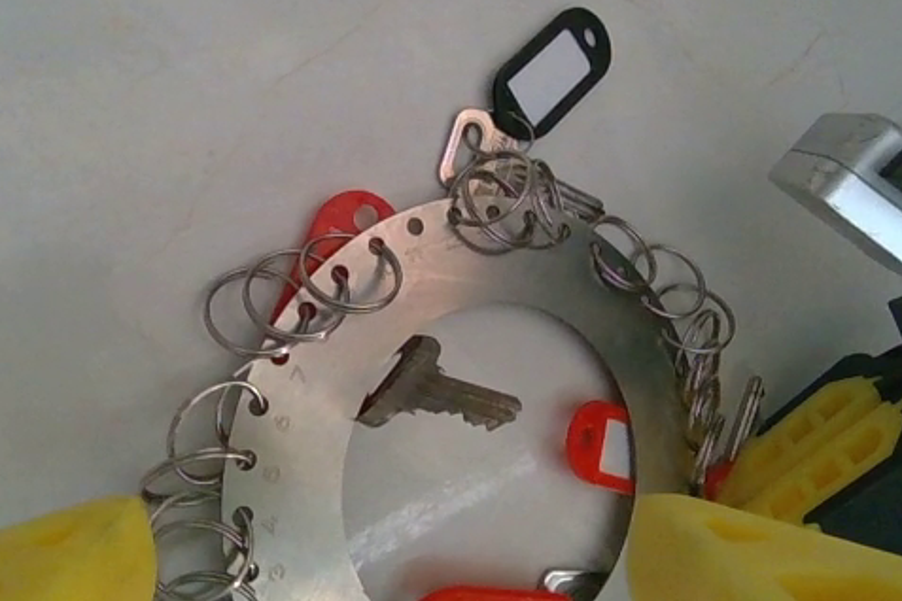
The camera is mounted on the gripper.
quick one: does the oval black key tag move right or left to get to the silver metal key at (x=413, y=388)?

Left

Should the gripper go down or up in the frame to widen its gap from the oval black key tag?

Down

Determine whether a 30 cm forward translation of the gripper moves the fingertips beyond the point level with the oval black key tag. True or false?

True

